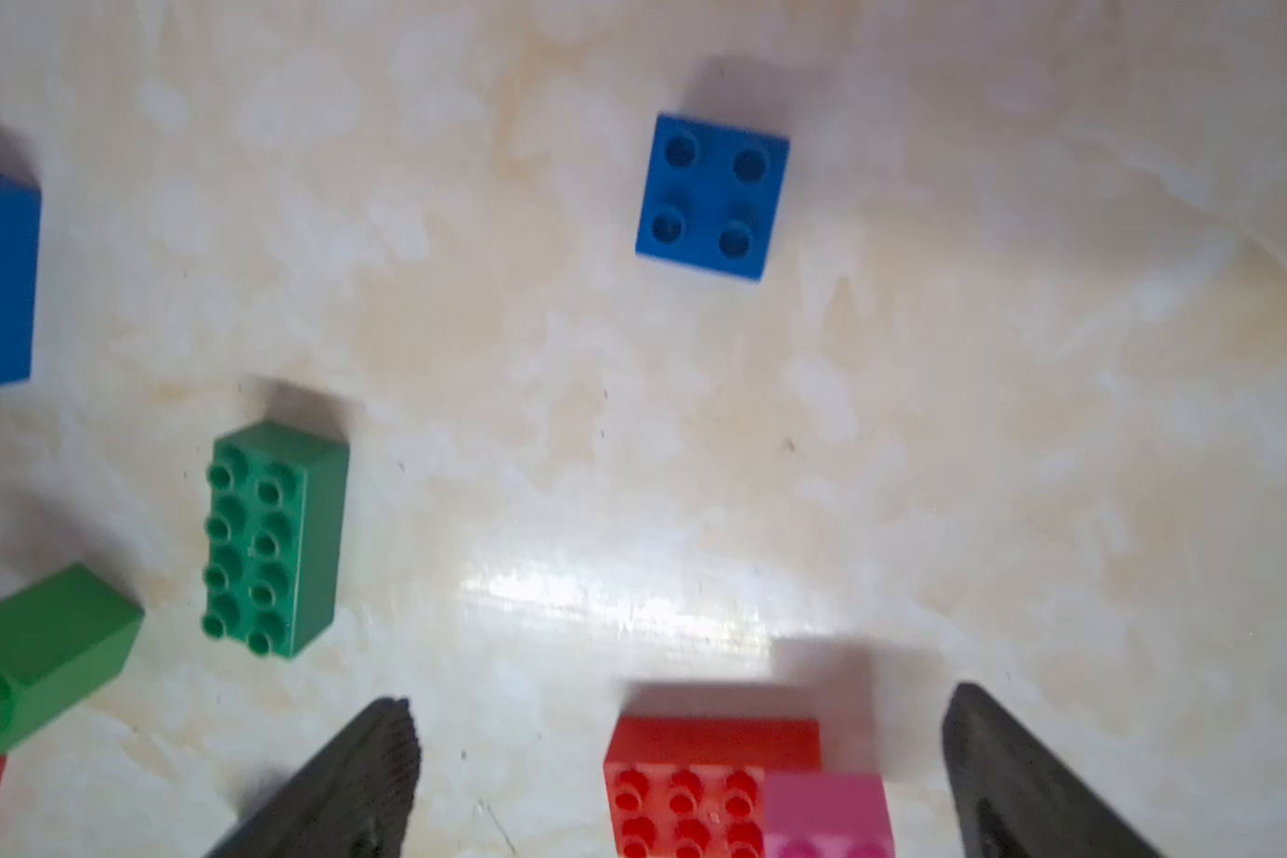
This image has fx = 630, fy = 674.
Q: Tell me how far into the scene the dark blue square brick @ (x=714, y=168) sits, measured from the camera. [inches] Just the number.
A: 6
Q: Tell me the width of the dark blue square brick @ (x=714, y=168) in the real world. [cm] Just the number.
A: 3
